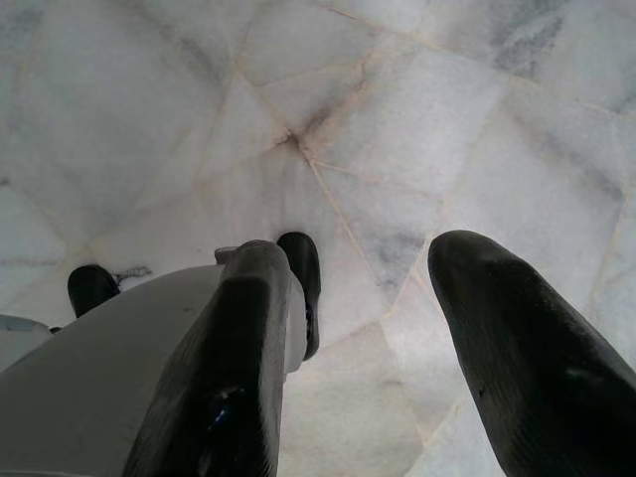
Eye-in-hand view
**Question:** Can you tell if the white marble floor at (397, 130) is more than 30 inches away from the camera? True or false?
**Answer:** false

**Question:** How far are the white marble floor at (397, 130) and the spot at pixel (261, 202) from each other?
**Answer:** 9.7 inches

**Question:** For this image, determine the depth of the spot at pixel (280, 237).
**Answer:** 24.9 inches

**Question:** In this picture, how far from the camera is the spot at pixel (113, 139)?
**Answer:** 24.6 inches

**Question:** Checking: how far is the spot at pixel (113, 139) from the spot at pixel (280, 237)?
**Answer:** 11.9 inches

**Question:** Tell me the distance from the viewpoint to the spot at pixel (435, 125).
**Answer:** 25.3 inches

